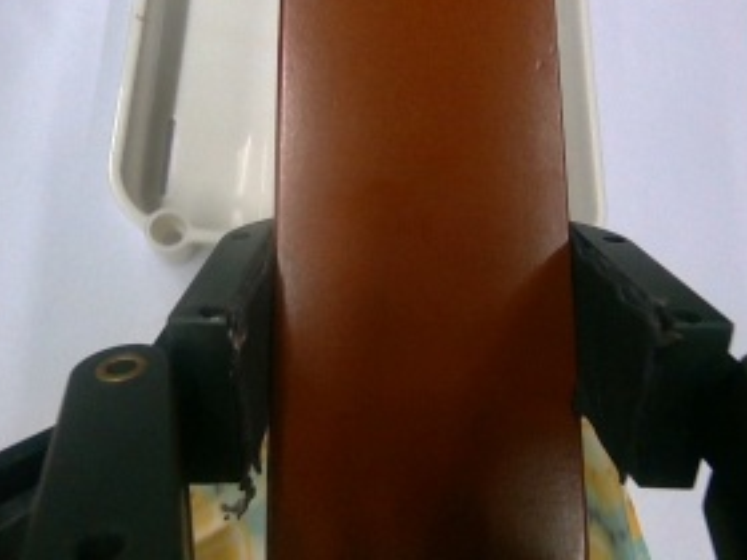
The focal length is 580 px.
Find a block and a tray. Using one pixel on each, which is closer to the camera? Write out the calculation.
Block: pixel (420, 188), depth ≈ 9.1 cm
Tray: pixel (137, 118), depth ≈ 22.7 cm
Comparison: 9.1 < 22.7
Closer: block
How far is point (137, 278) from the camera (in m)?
0.241
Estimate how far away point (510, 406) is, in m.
0.088
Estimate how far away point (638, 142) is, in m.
0.317
